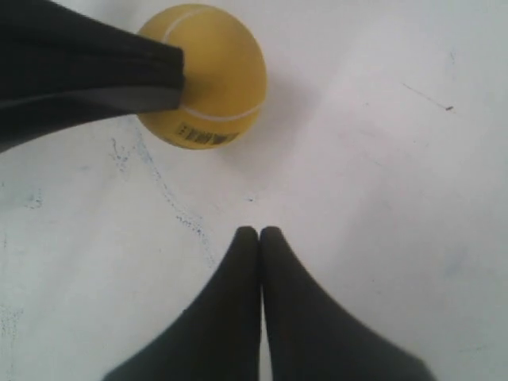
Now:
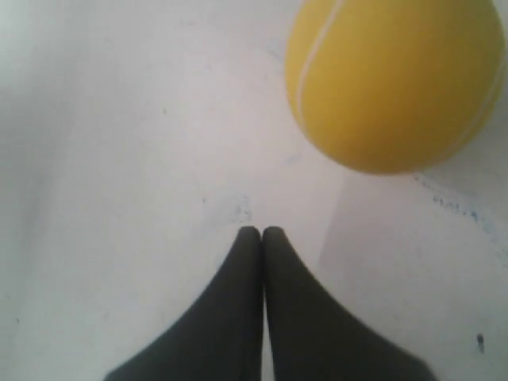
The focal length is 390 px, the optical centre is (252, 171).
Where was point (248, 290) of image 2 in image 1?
on the gripper
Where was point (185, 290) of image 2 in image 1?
out of view
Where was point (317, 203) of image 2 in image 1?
[103, 209]
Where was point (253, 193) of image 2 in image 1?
[54, 189]
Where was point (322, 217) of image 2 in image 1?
[104, 220]
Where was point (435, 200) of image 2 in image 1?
[184, 224]
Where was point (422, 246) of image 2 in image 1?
[167, 254]
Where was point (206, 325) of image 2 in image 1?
on the gripper
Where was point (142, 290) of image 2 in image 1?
out of view
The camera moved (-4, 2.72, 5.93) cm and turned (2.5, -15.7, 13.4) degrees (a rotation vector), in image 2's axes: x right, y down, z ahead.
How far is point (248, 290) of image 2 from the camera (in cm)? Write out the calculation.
In image 1: it moves with the camera, so can't triangulate
Depth by eye ≈ 8.1 cm
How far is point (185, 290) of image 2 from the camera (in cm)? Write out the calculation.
In image 1: out of view, so can't triangulate
Depth by eye ≈ 18.0 cm
